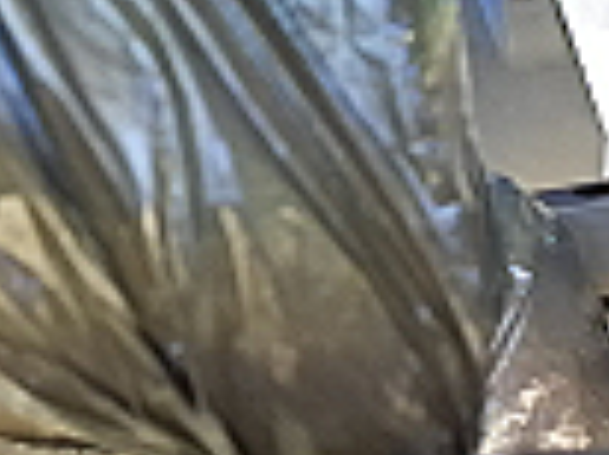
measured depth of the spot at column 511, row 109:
56.7 centimeters.
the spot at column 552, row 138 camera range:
58.6 centimeters.
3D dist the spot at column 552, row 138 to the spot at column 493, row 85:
8.6 centimeters.
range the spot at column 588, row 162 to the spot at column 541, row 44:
13.4 centimeters.
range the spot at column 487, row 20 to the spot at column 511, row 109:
9.1 centimeters.
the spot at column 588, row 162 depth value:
60.5 centimeters.
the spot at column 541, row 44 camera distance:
57.2 centimeters.
